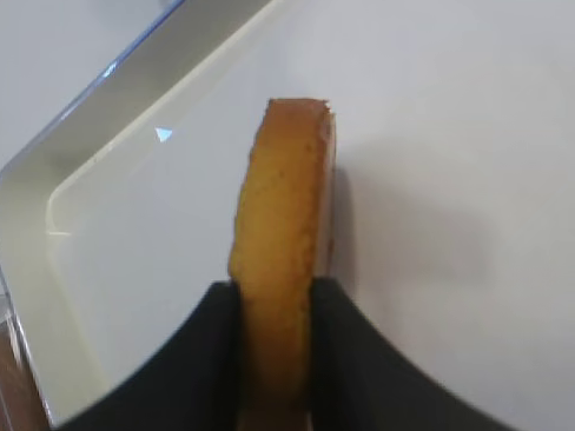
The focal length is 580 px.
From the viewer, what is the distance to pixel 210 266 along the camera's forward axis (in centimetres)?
22.7

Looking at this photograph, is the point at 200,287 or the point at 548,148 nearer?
the point at 548,148

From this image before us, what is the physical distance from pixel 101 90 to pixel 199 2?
0.055 meters

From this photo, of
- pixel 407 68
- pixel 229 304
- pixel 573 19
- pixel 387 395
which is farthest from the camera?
pixel 407 68

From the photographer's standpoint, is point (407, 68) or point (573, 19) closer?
point (573, 19)

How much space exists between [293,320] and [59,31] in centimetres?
21.9

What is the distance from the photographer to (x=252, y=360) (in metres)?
0.113

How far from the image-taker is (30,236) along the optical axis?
272mm

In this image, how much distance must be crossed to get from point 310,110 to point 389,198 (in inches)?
2.52

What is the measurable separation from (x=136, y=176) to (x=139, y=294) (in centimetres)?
5.1

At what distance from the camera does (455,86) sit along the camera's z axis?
0.176 metres

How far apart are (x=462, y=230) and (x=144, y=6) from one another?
0.522 feet

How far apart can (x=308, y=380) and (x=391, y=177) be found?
0.298ft

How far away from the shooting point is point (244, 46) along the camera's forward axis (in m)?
0.215

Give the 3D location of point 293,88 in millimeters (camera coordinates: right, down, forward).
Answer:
(2, -45, 205)

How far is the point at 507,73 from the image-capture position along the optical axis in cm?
16.9

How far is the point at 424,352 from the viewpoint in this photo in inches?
7.25

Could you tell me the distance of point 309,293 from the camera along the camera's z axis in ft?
0.369

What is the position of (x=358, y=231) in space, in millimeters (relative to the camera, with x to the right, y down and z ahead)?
(24, 5, 194)

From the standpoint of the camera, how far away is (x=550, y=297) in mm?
165

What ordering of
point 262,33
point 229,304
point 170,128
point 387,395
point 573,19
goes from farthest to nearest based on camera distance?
point 170,128 → point 262,33 → point 573,19 → point 229,304 → point 387,395

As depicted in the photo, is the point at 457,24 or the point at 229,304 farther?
the point at 457,24

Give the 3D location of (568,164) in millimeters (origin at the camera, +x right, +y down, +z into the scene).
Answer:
(77, -14, 162)
